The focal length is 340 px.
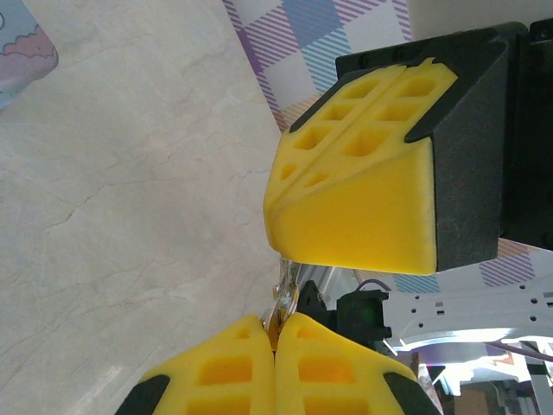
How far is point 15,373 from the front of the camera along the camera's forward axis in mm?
225

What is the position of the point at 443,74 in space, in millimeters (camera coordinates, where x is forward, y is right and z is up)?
(86, 44, 34)

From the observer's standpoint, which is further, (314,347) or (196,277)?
(196,277)

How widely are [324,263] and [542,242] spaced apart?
7.6cm

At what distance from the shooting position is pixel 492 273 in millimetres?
694

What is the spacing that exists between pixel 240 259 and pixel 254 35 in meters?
0.468

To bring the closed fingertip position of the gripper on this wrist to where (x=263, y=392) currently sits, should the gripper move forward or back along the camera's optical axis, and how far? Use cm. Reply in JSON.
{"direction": "back", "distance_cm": 3.4}

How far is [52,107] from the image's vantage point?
29.1 cm

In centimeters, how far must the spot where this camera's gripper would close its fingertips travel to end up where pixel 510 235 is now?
8.6

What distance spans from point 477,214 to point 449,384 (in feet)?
4.636

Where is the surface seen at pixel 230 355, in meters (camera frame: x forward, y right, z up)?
(0.071, -0.009, -0.031)

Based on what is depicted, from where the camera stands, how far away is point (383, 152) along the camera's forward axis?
7.5 centimetres

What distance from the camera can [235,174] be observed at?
0.495 meters

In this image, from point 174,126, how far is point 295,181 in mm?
363

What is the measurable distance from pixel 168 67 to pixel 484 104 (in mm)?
428

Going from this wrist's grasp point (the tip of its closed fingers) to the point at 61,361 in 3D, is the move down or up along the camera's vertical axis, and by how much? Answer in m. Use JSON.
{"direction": "down", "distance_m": 0.078}

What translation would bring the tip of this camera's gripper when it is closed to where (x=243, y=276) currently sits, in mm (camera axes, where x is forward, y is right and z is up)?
(358, -38, -54)

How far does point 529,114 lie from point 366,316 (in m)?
0.379

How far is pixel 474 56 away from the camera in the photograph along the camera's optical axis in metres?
0.084

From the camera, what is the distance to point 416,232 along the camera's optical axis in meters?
0.077

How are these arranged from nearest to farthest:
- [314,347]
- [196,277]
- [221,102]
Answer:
1. [314,347]
2. [196,277]
3. [221,102]

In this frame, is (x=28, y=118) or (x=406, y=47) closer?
(x=406, y=47)

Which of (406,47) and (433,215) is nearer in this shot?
(433,215)

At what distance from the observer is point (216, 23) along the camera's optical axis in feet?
1.836

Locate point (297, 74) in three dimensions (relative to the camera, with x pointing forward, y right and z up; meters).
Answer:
(0.674, 0.052, 0.266)

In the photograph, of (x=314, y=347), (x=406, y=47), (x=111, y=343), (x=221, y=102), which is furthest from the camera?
(x=221, y=102)

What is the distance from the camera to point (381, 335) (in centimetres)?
41.3
